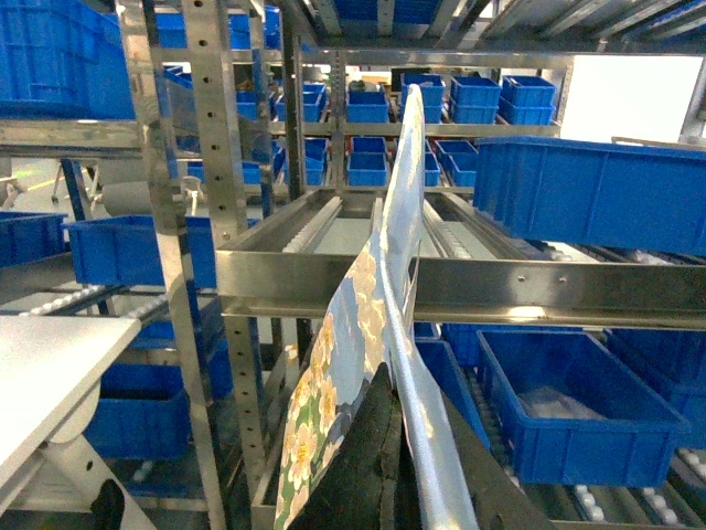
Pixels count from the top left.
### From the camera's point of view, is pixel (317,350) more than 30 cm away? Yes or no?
No

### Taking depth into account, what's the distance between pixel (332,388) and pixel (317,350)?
2.8 cm

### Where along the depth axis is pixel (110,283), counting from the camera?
121.6 cm

